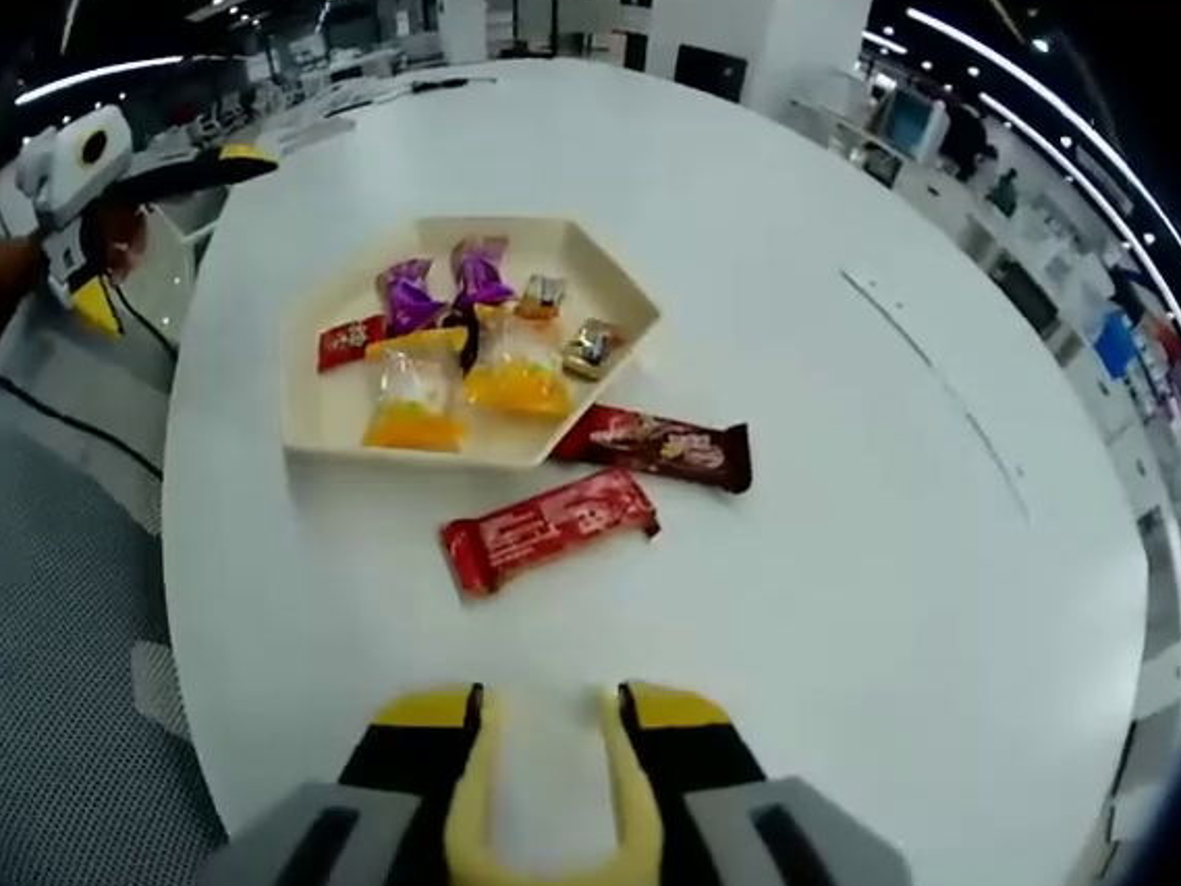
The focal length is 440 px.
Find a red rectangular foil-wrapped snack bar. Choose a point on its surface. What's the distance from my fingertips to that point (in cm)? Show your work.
Where the fingertips would meet: at (589, 671), depth ≈ 12.8 cm
Red rectangular foil-wrapped snack bar: at (490, 546), depth ≈ 17.2 cm
Ahead = object depth - fingertip depth = 17.2 - 12.8 = 4.4 cm
Right of the fingertips ≈ -3.6 cm
Down from the fingertips ≈ -3.4 cm
Distance = √(ahead² + right² + down²) = √(4.4² + (-3.6)² + (-3.4)²) = 6.6 cm
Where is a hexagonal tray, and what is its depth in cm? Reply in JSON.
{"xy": [324, 405], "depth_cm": 21.1}
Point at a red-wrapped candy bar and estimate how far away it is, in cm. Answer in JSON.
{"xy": [611, 436], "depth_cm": 19.5}
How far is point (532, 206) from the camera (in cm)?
32.4
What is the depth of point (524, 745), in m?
0.147
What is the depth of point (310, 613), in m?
0.167
